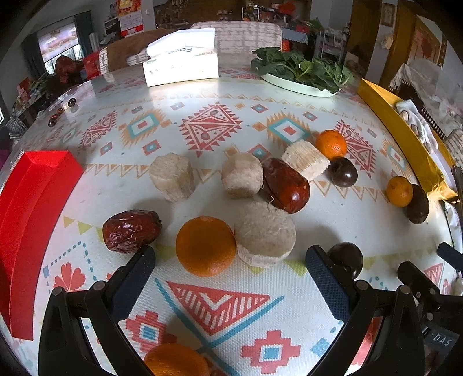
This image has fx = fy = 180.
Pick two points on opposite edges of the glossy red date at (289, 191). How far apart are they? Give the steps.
Physical size ≈ 3.8 cm
Edges: (262, 171), (306, 204)
Apparent size = √((306 − 262)² + (204 − 171)²) = 55 px
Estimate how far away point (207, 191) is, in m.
0.141
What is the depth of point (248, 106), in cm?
21.4
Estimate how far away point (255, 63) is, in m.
0.279
